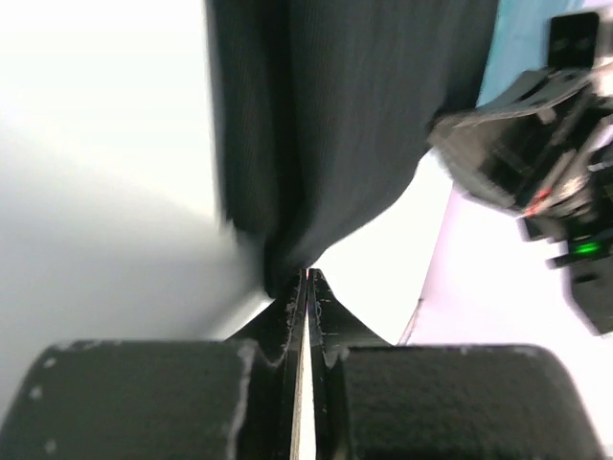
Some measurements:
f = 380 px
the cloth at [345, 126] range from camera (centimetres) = 14.1
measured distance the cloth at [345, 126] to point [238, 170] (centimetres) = 5.2
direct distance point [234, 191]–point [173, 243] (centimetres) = 2.4
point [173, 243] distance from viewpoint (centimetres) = 9.4
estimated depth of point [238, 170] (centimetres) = 10.8
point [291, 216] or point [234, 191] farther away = point [291, 216]
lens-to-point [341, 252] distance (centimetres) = 21.5
